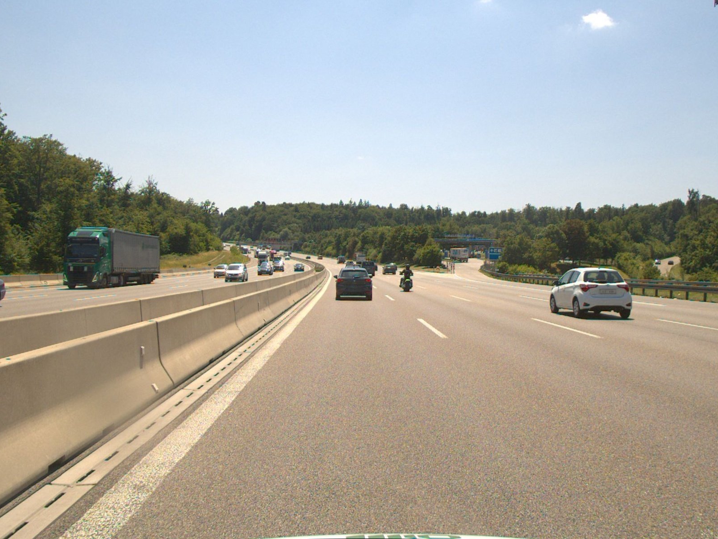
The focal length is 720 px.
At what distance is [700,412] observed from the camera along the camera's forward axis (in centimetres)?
793

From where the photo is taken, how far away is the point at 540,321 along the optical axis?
21742 mm

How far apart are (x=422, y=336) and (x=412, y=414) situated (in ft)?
30.3

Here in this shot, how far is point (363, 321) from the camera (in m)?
21.6

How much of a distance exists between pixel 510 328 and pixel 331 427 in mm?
12721

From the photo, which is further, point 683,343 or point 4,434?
point 683,343

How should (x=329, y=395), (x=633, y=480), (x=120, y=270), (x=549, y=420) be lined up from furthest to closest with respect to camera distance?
(x=120, y=270) > (x=329, y=395) > (x=549, y=420) > (x=633, y=480)

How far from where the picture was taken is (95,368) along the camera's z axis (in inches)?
263

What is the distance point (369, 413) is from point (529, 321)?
14.9m

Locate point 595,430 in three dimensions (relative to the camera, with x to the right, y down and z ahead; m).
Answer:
(2.33, 1.51, 7.12)

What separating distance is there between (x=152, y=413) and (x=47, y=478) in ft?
8.78

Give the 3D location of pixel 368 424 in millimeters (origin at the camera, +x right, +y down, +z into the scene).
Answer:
(92, 1476, 7258)

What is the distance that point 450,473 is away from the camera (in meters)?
5.59

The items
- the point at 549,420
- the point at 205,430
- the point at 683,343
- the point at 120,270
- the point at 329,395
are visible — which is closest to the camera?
the point at 205,430

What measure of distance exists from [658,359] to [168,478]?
391 inches

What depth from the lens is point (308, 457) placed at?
235 inches

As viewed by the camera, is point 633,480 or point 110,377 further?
point 110,377

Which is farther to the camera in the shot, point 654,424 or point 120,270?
point 120,270

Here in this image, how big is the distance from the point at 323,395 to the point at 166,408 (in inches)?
74.8

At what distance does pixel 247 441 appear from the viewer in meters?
6.55

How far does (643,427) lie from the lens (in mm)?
7215

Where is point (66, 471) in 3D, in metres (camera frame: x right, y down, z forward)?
(-2.24, 1.48, 5.57)

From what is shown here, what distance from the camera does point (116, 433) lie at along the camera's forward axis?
22.0 feet
